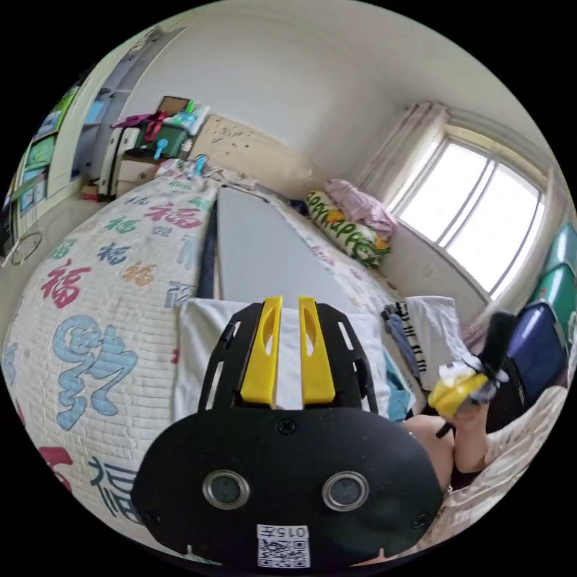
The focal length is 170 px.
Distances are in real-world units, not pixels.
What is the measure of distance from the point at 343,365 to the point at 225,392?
0.054 metres

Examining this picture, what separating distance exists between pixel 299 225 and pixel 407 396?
161.1 centimetres

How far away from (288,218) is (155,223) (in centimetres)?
129.8

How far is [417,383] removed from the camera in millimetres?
654

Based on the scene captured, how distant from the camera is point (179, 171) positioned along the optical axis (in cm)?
118.9

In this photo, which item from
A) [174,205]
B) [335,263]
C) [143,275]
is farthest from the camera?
[335,263]

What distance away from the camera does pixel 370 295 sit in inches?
45.62

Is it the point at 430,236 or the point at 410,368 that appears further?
the point at 430,236

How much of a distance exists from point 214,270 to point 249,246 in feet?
0.869

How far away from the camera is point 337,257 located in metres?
1.443

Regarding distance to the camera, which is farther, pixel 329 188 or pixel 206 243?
pixel 329 188

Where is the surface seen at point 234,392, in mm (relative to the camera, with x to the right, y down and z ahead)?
(-23, 41, 62)

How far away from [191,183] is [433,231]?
2895mm

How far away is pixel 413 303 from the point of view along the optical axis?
2.503ft

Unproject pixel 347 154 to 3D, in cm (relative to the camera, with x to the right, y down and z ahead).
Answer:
(100.1, -244.2, 225.7)

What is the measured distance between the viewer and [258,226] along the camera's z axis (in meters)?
0.946

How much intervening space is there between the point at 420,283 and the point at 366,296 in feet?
3.790

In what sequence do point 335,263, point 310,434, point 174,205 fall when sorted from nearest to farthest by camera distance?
point 310,434 → point 174,205 → point 335,263

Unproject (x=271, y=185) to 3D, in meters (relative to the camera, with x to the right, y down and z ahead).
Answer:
(-0.287, -1.690, 2.298)

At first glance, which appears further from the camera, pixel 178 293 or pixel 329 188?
pixel 329 188

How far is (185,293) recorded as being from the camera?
1.279ft

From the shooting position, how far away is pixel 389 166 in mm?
1830

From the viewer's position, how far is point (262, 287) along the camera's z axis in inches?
21.60
